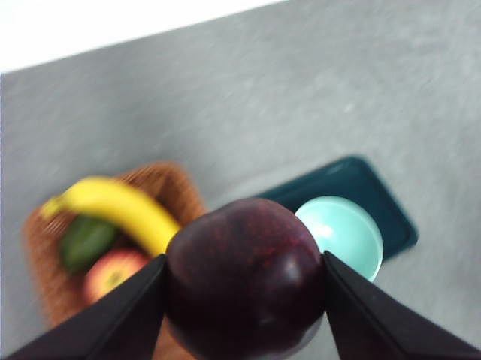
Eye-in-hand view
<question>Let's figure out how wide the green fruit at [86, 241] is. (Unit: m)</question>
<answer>I'd put it at 0.066 m.</answer>
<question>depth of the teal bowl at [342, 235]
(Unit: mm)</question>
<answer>The teal bowl at [342, 235] sits about 476 mm away.</answer>
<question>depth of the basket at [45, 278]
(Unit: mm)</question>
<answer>About 373 mm from the camera.</answer>
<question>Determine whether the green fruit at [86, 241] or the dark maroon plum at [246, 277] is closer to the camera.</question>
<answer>That's the dark maroon plum.</answer>
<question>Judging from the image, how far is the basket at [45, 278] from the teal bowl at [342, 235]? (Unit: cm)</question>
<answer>Straight line: 36.8 cm.</answer>
